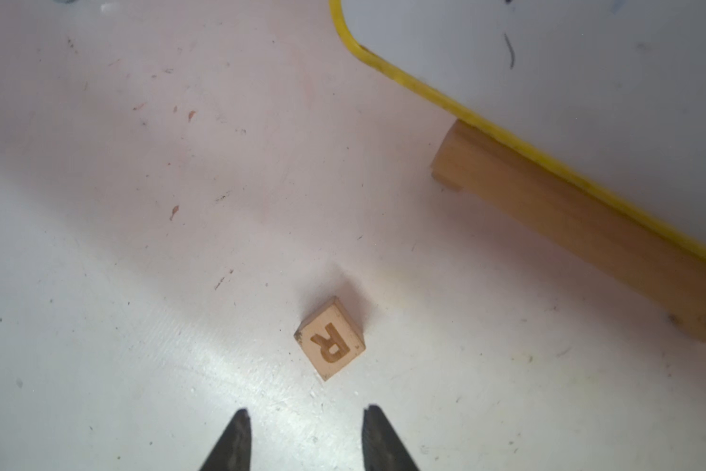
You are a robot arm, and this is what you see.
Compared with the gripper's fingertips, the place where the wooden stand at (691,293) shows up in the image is higher.
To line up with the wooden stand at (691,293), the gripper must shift right.
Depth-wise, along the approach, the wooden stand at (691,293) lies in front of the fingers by 55 mm.
